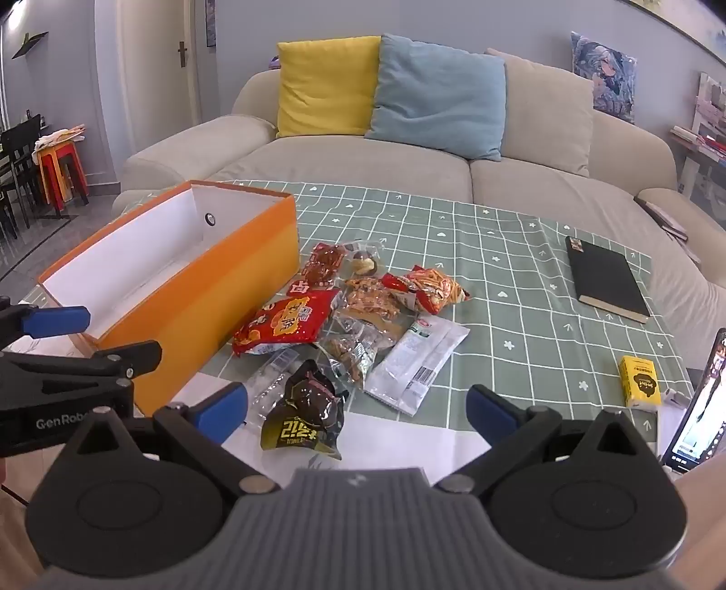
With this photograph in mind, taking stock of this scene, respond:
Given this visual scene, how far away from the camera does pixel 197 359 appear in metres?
0.336

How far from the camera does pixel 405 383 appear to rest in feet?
1.069

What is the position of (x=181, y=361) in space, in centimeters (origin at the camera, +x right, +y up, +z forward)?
(-18.1, -5.7, 31.3)

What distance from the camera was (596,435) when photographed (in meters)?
0.063

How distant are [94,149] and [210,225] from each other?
2.310 m

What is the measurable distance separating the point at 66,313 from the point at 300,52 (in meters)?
1.236

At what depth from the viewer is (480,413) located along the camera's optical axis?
0.114 metres

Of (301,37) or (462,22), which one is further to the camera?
(301,37)

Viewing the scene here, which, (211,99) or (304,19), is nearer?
(304,19)

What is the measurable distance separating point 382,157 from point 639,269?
2.323ft

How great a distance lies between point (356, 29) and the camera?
1.080 meters

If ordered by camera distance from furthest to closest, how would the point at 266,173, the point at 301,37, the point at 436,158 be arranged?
the point at 301,37 > the point at 436,158 > the point at 266,173

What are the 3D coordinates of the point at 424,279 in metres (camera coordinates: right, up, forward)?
(0.076, 0.030, 0.385)

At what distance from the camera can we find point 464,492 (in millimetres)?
53

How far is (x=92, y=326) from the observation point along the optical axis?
373 millimetres

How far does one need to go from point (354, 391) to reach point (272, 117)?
4.103ft

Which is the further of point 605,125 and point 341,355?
point 605,125

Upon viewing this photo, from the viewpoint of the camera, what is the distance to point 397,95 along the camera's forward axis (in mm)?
947

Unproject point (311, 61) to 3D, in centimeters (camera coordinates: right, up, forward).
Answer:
(-16.7, 87.4, 98.7)

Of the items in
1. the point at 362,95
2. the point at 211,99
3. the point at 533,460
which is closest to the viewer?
the point at 533,460

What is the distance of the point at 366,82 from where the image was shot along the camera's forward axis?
0.992 metres

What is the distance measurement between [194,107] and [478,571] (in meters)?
3.347

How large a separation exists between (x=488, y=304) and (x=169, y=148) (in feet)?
3.290
